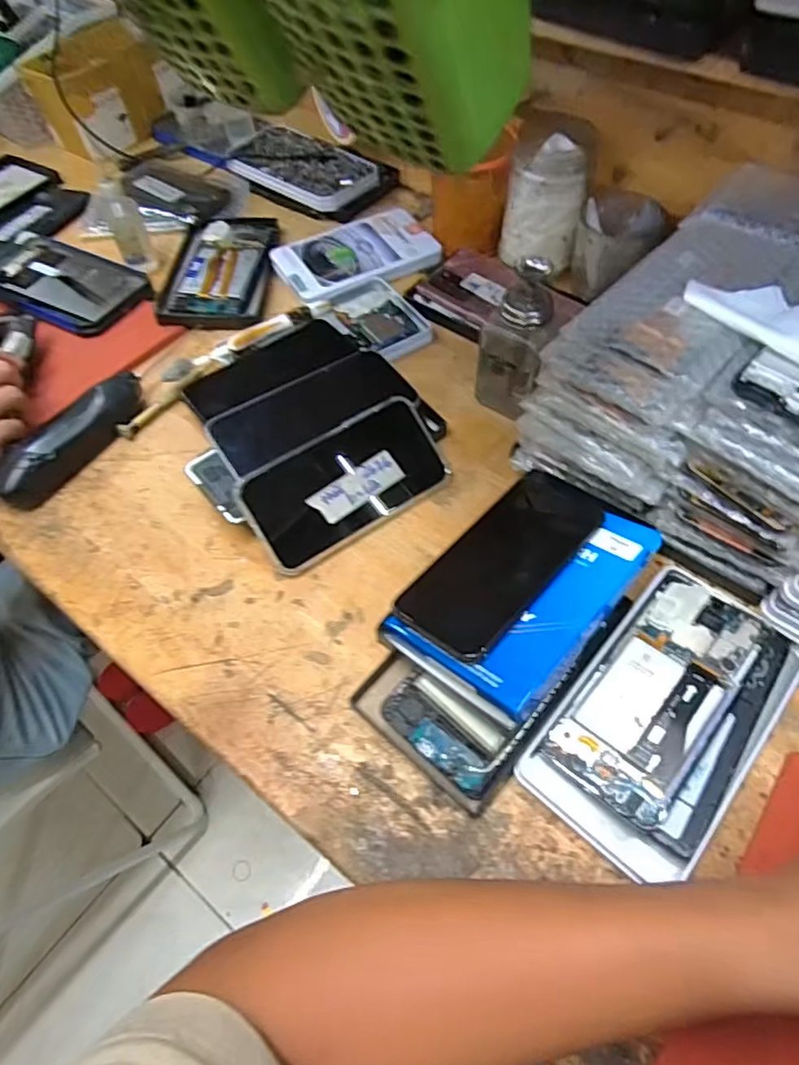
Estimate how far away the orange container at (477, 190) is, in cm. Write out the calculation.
Edge pixels: (514, 118), (488, 255)
Actual size across the line of sight ≈ 13.5 cm
Apparent size = √((514 − 488)² + (255 − 118)²) = 139 px
Focal length ≈ 600 px
Distance from the camera = focal length × actual size ÷ apparent size = 600 × 13.5 ÷ 139 = 58.3 cm
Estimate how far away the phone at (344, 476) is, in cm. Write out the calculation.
Edge pixels: (256, 535), (429, 433)
Actual size across the line of sight ≈ 15.1 cm
Apparent size = √((429 − 256)² + (535 − 433)²) = 201 px
Distance from the camera = focal length × actual size ÷ apparent size = 600 × 15.1 ÷ 201 = 45.1 cm
